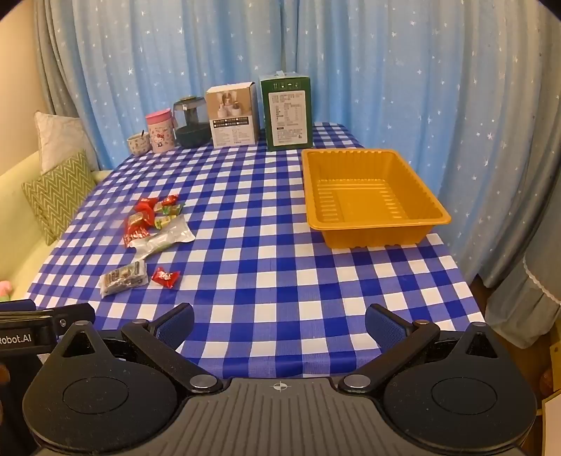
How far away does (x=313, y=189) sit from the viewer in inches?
16.63

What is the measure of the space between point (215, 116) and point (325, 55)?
43.0 cm

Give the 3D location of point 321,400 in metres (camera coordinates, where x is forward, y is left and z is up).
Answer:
(0.050, -0.009, -0.035)

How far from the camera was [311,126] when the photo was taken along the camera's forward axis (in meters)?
0.65

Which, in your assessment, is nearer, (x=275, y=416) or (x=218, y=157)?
(x=275, y=416)

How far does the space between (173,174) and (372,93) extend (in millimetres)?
736

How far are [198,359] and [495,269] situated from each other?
142.2 centimetres

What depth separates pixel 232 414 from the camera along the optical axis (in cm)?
4.6

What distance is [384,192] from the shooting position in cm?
50.0

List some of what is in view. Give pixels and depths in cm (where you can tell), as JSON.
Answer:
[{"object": "checked table", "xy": [267, 246], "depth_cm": 40.8}, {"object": "snacks", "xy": [158, 224]}]

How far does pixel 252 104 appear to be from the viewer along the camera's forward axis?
683 mm

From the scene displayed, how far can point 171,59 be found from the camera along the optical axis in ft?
2.76

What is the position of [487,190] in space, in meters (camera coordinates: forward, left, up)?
(0.825, -0.864, 0.217)

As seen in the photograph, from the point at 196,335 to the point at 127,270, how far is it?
162 millimetres

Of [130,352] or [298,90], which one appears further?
[298,90]

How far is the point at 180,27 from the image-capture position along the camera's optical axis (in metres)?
0.73

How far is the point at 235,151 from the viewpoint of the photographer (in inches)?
28.16

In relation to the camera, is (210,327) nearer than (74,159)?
Yes
